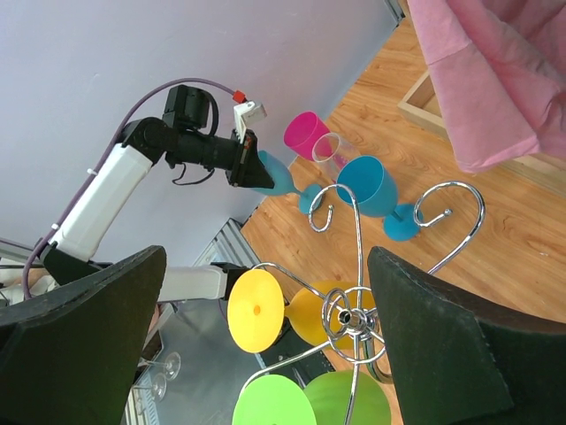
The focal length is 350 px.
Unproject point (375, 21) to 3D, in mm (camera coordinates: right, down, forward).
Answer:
(250, -497, 900)

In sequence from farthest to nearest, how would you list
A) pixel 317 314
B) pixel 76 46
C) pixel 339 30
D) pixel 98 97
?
1. pixel 339 30
2. pixel 98 97
3. pixel 76 46
4. pixel 317 314

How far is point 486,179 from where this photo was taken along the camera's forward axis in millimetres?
564

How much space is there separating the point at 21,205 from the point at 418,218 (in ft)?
2.677

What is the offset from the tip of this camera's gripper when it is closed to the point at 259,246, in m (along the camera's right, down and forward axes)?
(-0.046, 0.072, 0.724)

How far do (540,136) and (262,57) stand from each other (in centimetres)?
60.7

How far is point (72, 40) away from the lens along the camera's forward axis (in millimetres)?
639

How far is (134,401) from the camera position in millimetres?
945

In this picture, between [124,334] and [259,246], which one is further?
[259,246]

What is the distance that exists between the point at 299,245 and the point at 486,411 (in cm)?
71.4

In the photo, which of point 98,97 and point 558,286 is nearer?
point 558,286

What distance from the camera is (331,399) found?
0.308 meters

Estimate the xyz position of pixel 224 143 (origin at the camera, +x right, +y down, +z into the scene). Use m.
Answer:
(-0.100, -0.117, 0.610)

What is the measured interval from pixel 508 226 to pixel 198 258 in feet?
2.564

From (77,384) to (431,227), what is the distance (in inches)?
23.51

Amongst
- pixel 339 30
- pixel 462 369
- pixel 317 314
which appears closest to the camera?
pixel 462 369

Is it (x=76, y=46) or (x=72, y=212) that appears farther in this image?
(x=76, y=46)

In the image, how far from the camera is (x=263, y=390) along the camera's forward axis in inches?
10.51

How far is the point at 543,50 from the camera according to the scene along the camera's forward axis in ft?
1.395

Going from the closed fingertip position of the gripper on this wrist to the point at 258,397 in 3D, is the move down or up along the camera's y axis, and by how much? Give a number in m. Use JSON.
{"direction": "down", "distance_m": 0.127}

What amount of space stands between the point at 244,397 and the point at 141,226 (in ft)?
2.317

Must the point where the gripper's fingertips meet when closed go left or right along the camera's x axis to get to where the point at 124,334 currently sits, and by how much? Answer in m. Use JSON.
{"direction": "left", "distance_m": 0.044}

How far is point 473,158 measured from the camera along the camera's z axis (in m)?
0.406

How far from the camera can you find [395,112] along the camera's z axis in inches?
29.75

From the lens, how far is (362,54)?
931mm

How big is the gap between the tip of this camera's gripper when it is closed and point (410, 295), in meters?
0.065

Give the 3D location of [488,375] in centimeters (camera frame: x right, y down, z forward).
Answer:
(4.0, 3.2, 6.5)
